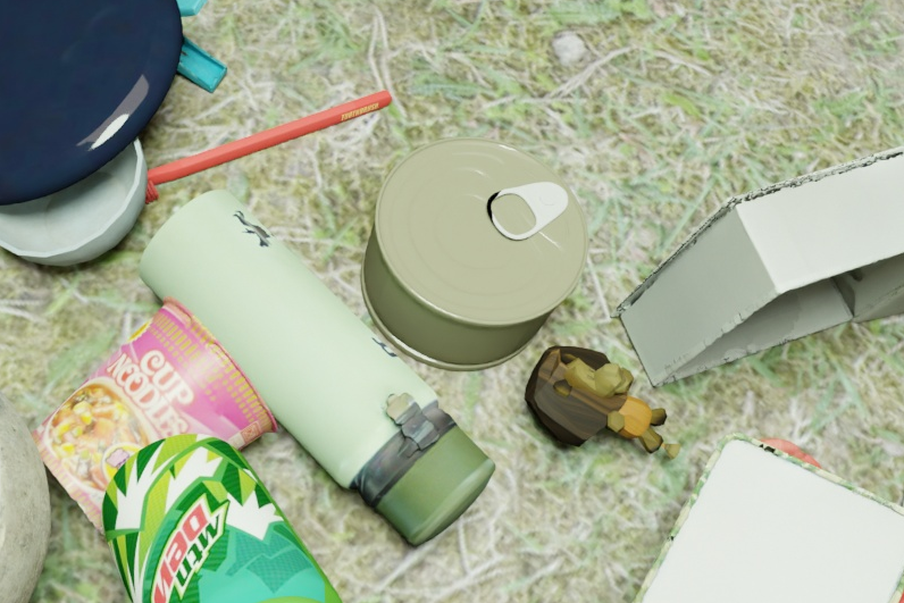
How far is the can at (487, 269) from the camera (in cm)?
64.3
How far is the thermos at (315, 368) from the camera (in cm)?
59.6
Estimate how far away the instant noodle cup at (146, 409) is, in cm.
56.9
